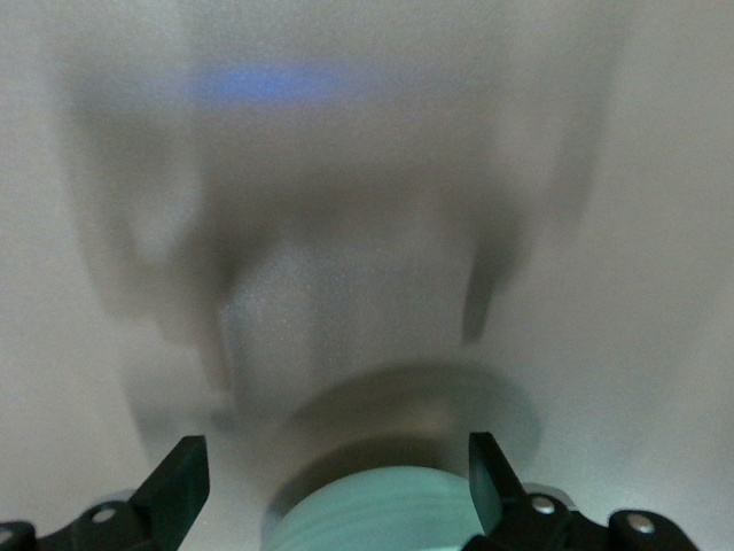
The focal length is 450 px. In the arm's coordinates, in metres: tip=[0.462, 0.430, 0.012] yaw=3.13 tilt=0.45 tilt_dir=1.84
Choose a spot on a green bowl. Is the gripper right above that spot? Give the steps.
Green bowl: pixel (379, 510)
Where the gripper would land: (337, 410)
Offset right in the image ~ 0.011 m
Offset up in the image ~ -0.011 m
Image right, in the arm's axes = (cos(yaw), sin(yaw)) = (cos(3.13), sin(3.13)) = (-1.000, 0.012)
Image up, in the arm's axes = (-sin(yaw), cos(yaw)) = (-0.012, -1.000)
Move = offset right * image right + offset up * image up = 0.011 * (-1.000, 0.012) + (-0.011) * (-0.012, -1.000) = (-0.011, 0.011) m
Goal = tip + move = (0.462, 0.430) + (-0.011, 0.011) = (0.451, 0.441) m
Distance to move = sqrt((-0.011)**2 + 0.011**2) = 0.016 m
Lined up (within 0.02 m)? 0.016 < 0.02, so yes
